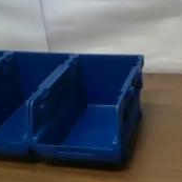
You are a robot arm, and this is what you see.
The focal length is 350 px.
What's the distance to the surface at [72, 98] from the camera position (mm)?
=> 471 mm
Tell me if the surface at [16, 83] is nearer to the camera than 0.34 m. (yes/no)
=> no
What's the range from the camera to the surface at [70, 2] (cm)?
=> 61 cm
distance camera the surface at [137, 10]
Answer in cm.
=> 58 cm
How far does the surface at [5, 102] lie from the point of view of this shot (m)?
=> 0.51 m
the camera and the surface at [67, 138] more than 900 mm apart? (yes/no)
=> no
